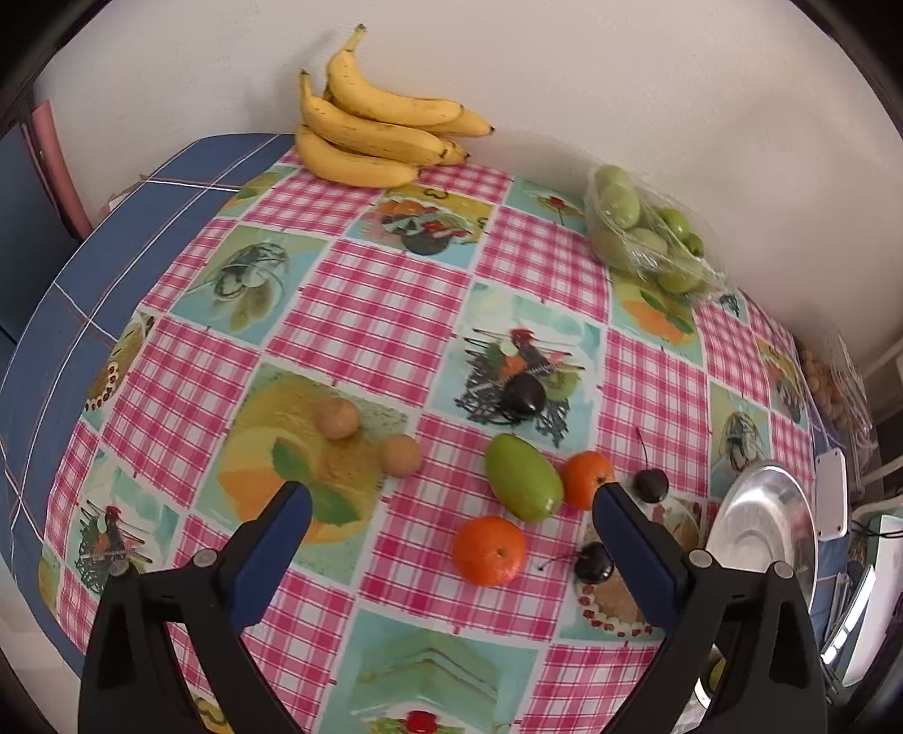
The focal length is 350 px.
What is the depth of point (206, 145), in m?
0.36
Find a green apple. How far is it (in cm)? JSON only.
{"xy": [675, 220], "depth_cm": 28.0}
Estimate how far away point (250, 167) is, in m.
0.33
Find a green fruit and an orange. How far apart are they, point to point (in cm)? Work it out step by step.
Green fruit: pixel (525, 483), depth ≈ 18.1 cm
Orange: pixel (490, 546), depth ≈ 16.3 cm
Offset across the image ≈ 3.5 cm
Depth offset = 18.1 - 16.3 = 1.8 cm
Straight-line distance = √(offset across the image² + depth offset²) = √(3.5² + 1.8²) = 3.9 cm
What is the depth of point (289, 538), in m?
0.09
